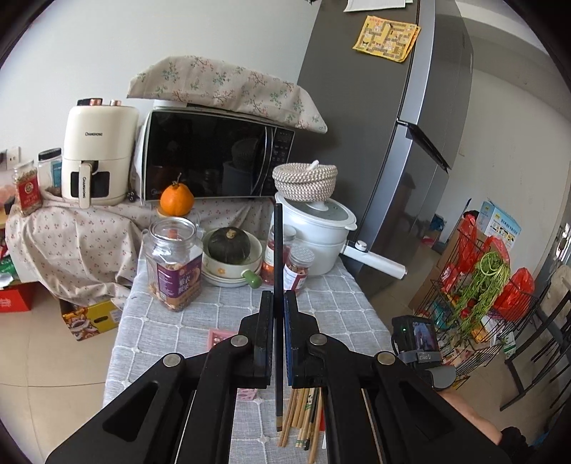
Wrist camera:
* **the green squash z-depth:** 46.3 cm
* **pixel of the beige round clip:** No beige round clip visible
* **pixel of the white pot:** x=317, y=232
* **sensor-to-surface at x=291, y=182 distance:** 52.9 cm
